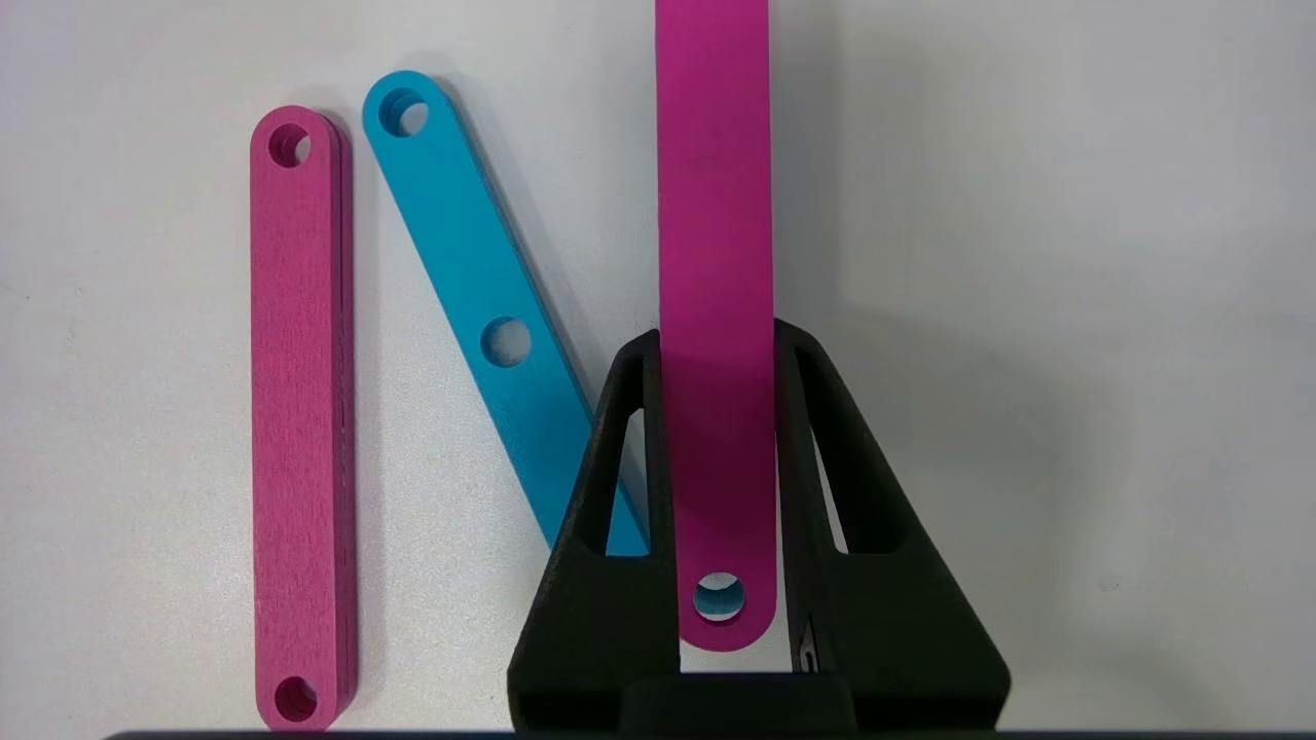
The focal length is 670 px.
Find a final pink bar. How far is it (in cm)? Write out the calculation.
Pixel: (715, 258)
Edge pixels: (659, 335), (774, 333)
Size in pixels = √((774 − 659)² + (335 − 333)²) = 115 px
True size ≈ 2.0 cm
Depth = focal length × true size ÷ size in pixels = 670 × 2.0 ÷ 115 = 11.7 cm
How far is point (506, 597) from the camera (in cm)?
13.7
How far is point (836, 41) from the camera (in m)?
0.13
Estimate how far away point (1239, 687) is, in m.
0.12
